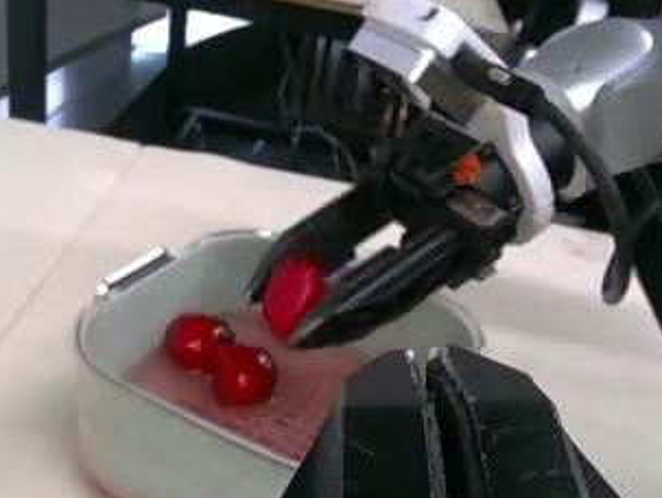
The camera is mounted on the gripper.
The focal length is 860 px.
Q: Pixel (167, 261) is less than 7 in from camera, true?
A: no
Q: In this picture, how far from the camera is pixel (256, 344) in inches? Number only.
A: 16.2
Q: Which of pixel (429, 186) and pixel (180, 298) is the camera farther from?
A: pixel (180, 298)
